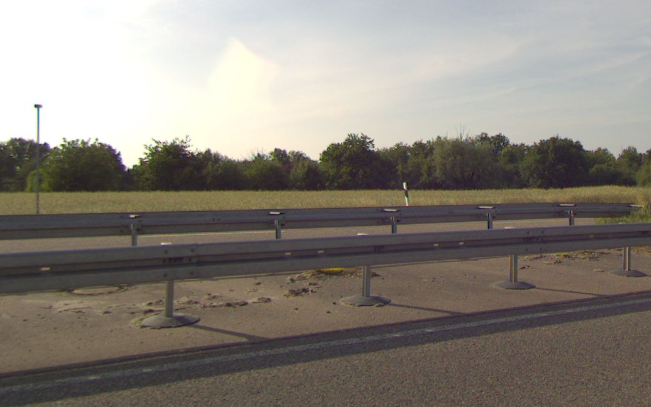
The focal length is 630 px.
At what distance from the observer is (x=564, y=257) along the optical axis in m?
9.21

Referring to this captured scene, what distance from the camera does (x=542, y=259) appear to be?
9020 mm

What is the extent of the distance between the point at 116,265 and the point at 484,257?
17.8ft

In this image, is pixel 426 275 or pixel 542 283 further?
pixel 426 275

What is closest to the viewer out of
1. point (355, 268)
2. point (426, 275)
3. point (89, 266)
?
point (89, 266)

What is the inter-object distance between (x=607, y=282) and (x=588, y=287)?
15.5 inches

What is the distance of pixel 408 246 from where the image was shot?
262 inches

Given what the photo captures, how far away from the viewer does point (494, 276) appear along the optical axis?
7564 millimetres

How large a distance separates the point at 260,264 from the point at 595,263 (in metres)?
5.06

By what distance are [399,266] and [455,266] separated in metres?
0.75

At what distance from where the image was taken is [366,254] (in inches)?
256

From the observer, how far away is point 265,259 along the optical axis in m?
6.09

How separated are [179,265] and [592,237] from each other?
5.02 m

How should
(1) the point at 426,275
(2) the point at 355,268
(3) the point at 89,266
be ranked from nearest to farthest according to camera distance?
(3) the point at 89,266, (2) the point at 355,268, (1) the point at 426,275

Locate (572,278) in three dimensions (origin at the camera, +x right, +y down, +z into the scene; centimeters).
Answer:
(312, 92, 767)

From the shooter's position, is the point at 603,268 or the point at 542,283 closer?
the point at 542,283

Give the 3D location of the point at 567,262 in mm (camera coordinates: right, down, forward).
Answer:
(3445, 830, 8674)

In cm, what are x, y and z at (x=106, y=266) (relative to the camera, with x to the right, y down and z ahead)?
(-177, 48, 562)

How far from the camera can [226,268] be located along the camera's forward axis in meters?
5.95

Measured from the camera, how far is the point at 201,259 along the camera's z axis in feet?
19.2

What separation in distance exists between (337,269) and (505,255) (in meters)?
2.20

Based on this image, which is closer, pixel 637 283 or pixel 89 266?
pixel 89 266

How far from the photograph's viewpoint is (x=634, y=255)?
9.09 metres
